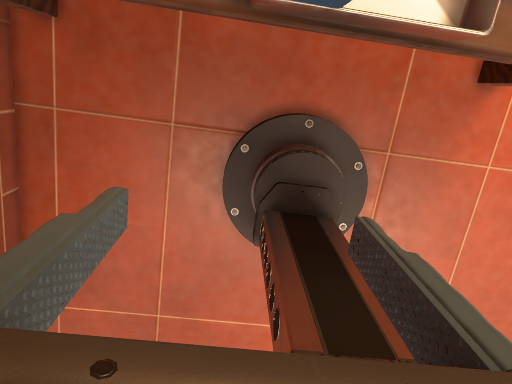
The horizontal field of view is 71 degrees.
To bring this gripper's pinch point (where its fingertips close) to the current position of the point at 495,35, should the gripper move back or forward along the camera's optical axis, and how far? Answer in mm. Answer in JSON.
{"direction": "forward", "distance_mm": 164}

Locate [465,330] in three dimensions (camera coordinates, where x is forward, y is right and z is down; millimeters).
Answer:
(113, 66, 43)

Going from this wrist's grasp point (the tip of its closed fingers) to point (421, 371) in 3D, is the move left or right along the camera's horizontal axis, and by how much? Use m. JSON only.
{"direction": "right", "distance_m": 0.043}

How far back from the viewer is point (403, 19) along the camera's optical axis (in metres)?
0.316

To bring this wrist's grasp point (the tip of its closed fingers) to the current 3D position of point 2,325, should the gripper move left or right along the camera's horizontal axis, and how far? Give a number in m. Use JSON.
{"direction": "left", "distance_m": 0.057}

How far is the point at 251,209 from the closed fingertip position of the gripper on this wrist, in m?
0.989

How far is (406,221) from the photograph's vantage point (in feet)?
4.220

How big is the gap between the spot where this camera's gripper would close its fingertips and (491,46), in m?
0.348

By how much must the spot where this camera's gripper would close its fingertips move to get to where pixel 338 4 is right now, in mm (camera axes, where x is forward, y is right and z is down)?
(81, 74, -167)

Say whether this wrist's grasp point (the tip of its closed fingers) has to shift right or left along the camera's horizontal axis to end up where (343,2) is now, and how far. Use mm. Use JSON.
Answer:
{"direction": "right", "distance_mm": 76}

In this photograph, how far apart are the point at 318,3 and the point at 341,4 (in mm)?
19

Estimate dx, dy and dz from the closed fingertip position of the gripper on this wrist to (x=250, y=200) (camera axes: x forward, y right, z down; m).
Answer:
(0.979, -0.010, 0.011)

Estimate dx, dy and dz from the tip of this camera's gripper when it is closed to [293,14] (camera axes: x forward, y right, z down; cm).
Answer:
(15.0, 4.5, -19.3)

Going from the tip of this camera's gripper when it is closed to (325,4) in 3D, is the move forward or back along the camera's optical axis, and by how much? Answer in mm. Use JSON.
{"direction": "forward", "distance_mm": 87}

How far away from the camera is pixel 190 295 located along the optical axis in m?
1.333

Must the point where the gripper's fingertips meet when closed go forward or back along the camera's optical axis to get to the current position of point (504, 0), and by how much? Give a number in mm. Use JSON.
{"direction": "forward", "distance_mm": 155}

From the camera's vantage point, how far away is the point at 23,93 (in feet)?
3.602

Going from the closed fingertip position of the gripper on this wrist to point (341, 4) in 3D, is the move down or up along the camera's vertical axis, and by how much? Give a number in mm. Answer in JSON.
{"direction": "up", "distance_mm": 166}

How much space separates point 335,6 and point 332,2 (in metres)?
0.013
